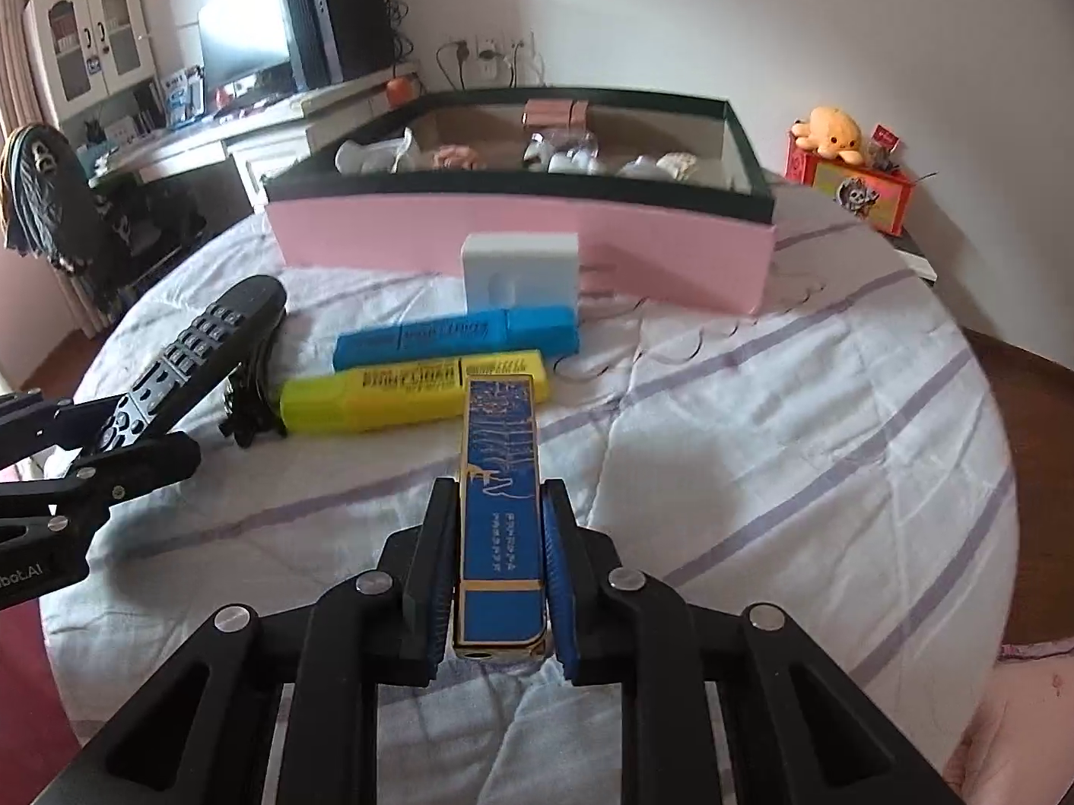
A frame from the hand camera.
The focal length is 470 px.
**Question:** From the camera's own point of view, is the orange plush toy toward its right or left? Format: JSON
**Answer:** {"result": "right"}

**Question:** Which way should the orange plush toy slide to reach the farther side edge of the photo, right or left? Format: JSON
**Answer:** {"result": "left"}

